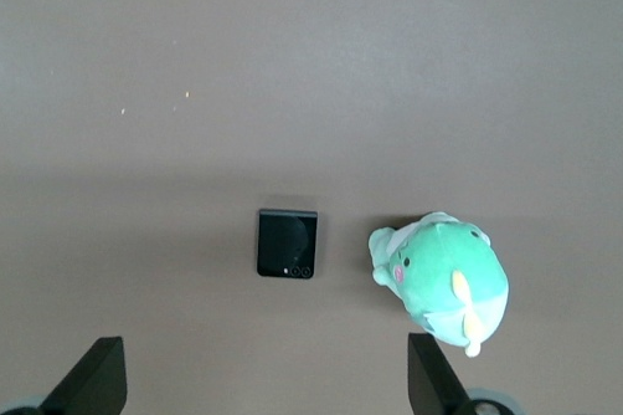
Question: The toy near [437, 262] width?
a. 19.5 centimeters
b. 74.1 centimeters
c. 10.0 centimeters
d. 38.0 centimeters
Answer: c

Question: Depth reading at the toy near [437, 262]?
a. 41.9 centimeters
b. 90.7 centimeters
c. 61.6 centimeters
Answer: a

